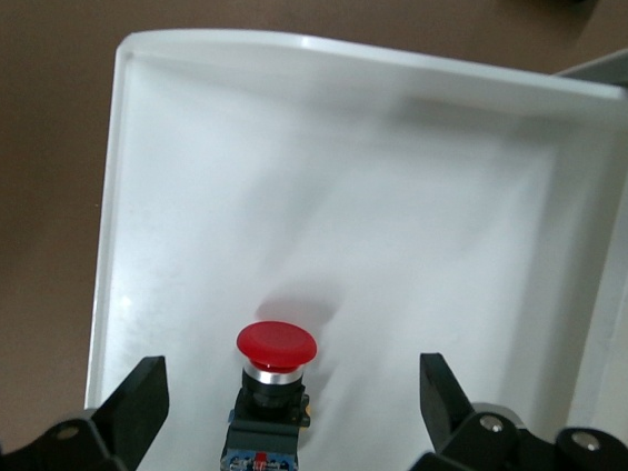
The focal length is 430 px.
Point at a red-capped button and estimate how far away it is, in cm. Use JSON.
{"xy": [276, 346], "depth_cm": 20.0}
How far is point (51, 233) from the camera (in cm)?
35.6
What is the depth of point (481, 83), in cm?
17.9
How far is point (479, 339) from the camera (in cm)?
23.5
